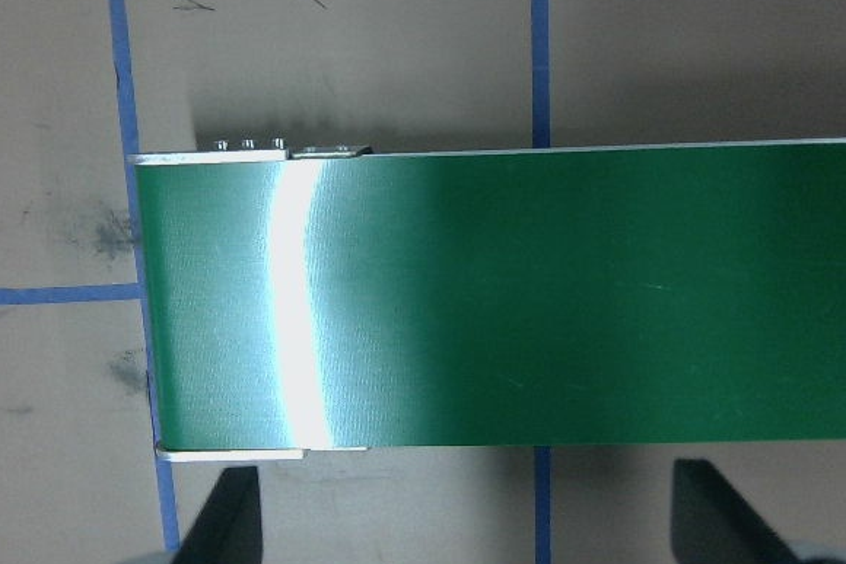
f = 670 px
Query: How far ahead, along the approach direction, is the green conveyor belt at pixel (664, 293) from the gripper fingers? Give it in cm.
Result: 17.8 cm from the fingertips.
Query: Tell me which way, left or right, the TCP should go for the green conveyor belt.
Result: Right!
